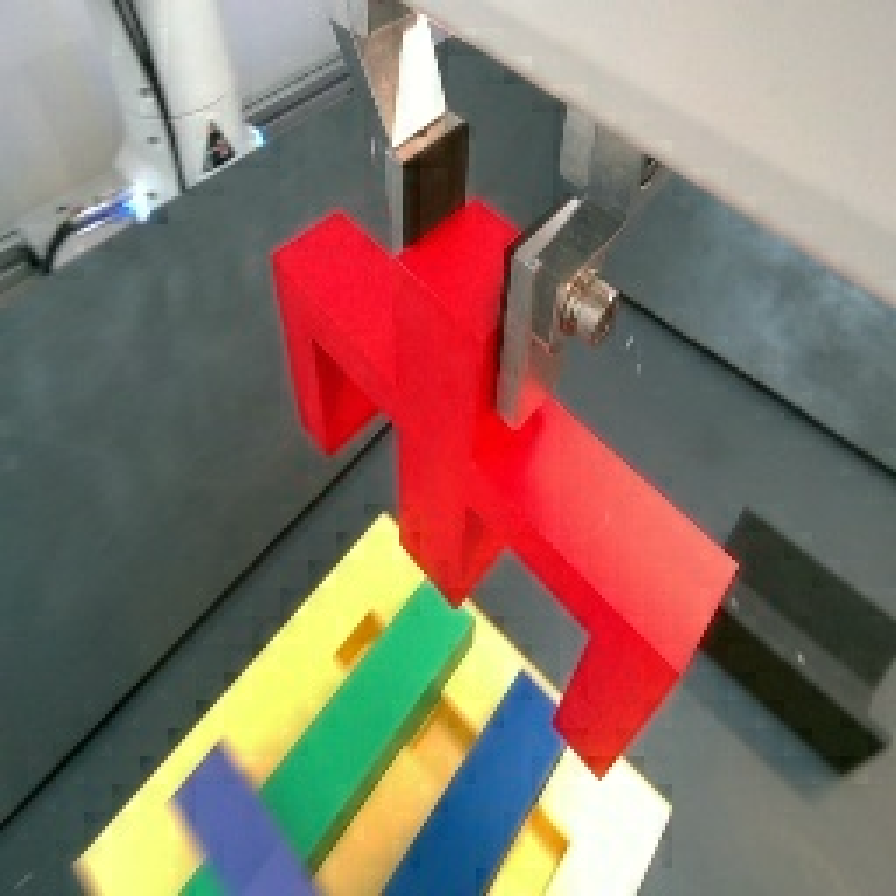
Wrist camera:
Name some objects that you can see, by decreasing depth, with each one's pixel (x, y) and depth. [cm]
- black block: [796, 635]; 40.4 cm
- yellow board: [586, 834]; 29.7 cm
- green block: [313, 796]; 28.1 cm
- blue block: [484, 806]; 27.9 cm
- blue block: [246, 855]; 25.5 cm

